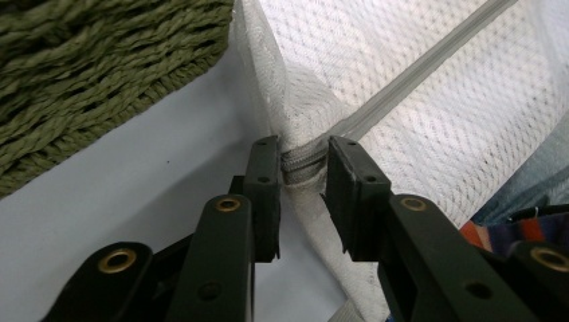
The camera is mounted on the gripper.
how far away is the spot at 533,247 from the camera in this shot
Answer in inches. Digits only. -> 2.4
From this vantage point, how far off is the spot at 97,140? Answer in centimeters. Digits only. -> 12.0
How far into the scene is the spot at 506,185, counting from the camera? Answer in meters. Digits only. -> 0.269
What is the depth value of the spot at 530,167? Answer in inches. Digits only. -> 10.4
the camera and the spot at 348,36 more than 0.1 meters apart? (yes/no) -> yes
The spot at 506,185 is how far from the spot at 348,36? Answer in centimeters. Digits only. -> 22.8
